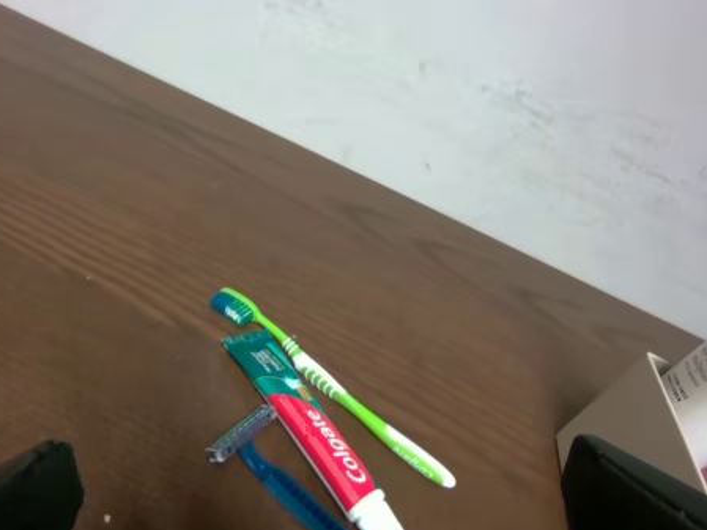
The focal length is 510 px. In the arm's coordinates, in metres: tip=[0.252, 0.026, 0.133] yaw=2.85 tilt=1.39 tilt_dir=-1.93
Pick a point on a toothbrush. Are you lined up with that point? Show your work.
Toothbrush: pixel (230, 301)
Spot straight below the gripper: below the picture
Error right in the picture ≈ -0.001 m
Error up in the picture ≈ 0.203 m
Picture right, in the arm's axes = (cos(yaw), sin(yaw)) = (cos(2.85), sin(2.85)) = (-0.958, 0.287)
Picture up, in the arm's axes = (-sin(yaw), cos(yaw)) = (-0.287, -0.958)
Move = error right · picture right + error up · picture up = -0.001 · (-0.958, 0.287) + 0.203 · (-0.287, -0.958) = (-0.057, -0.195) m
New position = tip + move = (0.252, 0.026) + (-0.057, -0.195) = (0.195, -0.169) m
Distance to move = √((-0.057)² + (-0.195)²) = 0.203 m
Lined up (within 0.02 m)? 0.203 ≥ 0.02, so no
